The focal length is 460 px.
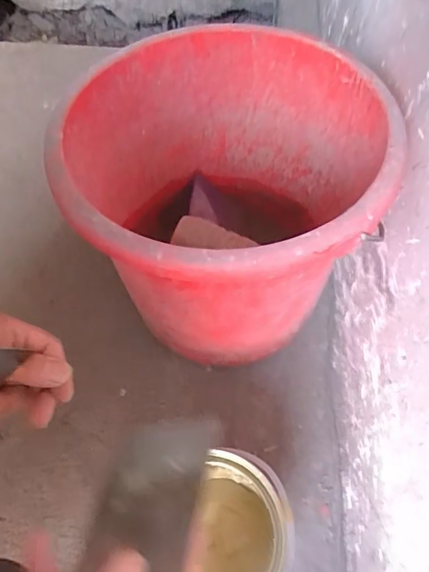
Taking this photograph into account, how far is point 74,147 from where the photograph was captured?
548mm

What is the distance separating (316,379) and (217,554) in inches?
10.44

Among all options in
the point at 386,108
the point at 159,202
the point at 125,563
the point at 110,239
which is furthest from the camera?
the point at 159,202

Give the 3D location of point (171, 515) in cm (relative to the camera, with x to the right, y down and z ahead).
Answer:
(-2.6, 13.7, 27.3)

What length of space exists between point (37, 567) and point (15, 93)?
1.051 m

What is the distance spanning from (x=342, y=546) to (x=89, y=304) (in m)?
0.516

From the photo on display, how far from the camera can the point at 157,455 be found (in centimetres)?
29.8

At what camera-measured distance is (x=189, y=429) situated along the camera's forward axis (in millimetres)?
309

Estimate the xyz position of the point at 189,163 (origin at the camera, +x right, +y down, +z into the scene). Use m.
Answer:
(-0.041, -0.195, 0.738)

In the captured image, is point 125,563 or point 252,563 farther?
point 252,563

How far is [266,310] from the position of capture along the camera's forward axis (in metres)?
0.527

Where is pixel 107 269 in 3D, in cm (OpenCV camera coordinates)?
(-18.3, -2.9, 78.3)

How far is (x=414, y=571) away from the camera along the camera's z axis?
0.400 metres

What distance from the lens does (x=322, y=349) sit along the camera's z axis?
710 mm

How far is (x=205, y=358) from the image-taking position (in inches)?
26.14

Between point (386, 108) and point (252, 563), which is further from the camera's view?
point (252, 563)

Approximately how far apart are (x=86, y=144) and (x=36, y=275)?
0.326 metres

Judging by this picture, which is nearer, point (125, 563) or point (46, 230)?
point (125, 563)

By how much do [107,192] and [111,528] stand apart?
1.536 ft

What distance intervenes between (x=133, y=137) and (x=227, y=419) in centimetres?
41.5

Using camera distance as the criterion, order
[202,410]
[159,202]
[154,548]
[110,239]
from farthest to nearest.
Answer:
[159,202] → [202,410] → [110,239] → [154,548]

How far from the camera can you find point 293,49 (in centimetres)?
57.7

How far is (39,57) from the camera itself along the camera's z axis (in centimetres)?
107.9
